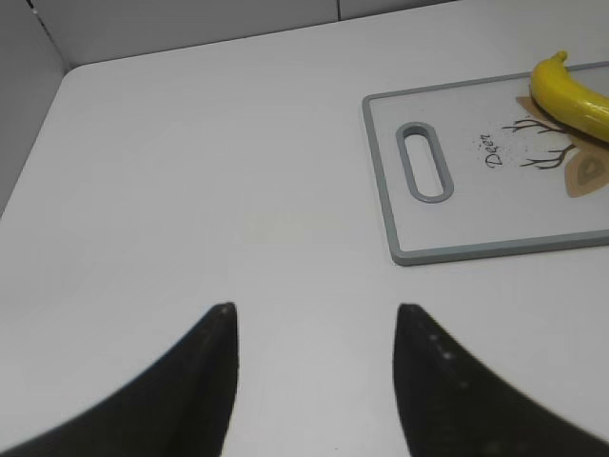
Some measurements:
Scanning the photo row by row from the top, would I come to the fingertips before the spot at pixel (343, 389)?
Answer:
Yes.
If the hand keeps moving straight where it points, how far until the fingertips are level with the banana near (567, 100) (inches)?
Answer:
13.5 in.
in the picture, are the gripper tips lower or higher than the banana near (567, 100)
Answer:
Lower.
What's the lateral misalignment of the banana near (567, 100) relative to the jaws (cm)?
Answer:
23.5 cm right.
